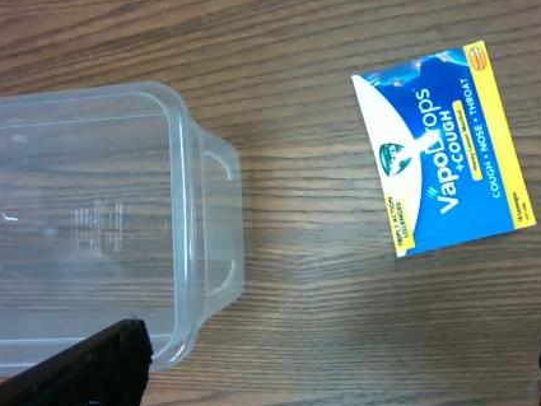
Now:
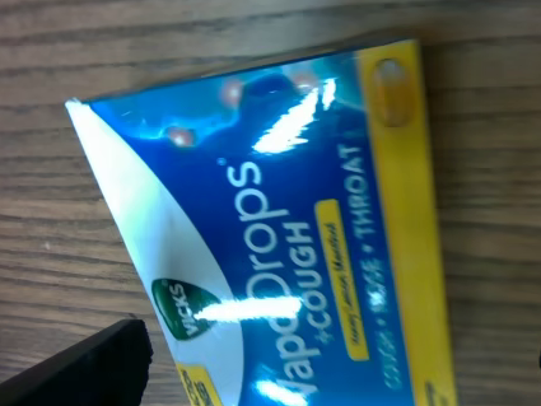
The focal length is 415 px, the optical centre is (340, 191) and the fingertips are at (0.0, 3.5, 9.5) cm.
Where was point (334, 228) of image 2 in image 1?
[460, 112]
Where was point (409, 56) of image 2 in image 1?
[482, 45]
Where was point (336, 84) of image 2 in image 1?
[457, 57]
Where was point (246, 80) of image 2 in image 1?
[422, 60]
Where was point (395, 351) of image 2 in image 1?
[494, 173]
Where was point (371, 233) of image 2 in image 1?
[476, 113]
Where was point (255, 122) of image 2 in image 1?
[426, 74]
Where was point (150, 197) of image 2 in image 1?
[383, 107]
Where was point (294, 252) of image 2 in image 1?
[444, 124]
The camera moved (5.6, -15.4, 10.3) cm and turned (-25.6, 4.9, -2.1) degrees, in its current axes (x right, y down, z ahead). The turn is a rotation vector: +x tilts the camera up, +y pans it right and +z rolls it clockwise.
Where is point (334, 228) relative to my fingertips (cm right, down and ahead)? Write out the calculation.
In image 1: (460, 112)
Lens distortion: small
With the camera's turn undone = (460, 112) rotated by (25.6, -4.9, 2.1) degrees = (450, -104)
Parallax in y = -104 - 228 = -332 px
Pixels from centre = -104 - 191 = -295 px
Depth = (focal length * move down - pixels from centre * move ahead) / parallax = (415 * (-15.4) - (-295) * 10.3) / (-332) = (-6391 - (-3038.5)) / (-332) = -3352.5 / (-332) = 10.1 cm
Right of the camera = (x - centre x) * depth / focal length = (334 - 340) * 10.1 / 415 = -0.1 cm
Down from the camera = (y - centre y) * depth / focal length = (228 - 191) * 10.1 / 415 = 0.9 cm
Offset = (right, down, depth) - fingertips = (-0.1, 0.9, 10.1) - (0.0, 3.5, 9.5) = (-0.1, -2.6, 0.6) cm
Between the fingers? no
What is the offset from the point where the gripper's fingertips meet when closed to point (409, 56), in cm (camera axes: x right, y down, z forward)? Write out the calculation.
In image 1: (482, 45)
Lens distortion: small
With the camera's turn undone = (482, 45) rotated by (25.6, -4.9, 2.1) degrees = (492, -206)
Parallax in y = -206 - 56 = -262 px
Pixels from centre = -206 - 191 = -397 px
Depth = (focal length * move down - pixels from centre * move ahead) / parallax = (415 * (-15.4) - (-397) * 10.3) / (-262) = (-6391 - (-4089.1)) / (-262) = -2301.9 / (-262) = 8.8 cm
Right of the camera = (x - centre x) * depth / focal length = (409 - 340) * 8.8 / 415 = 1.5 cm
Down from the camera = (y - centre y) * depth / focal length = (56 - 191) * 8.8 / 415 = -2.9 cm
Offset = (right, down, depth) - fingertips = (1.5, -2.9, 8.8) - (0.0, 3.5, 9.5) = (1.5, -6.4, -0.7) cm
Between the fingers? no
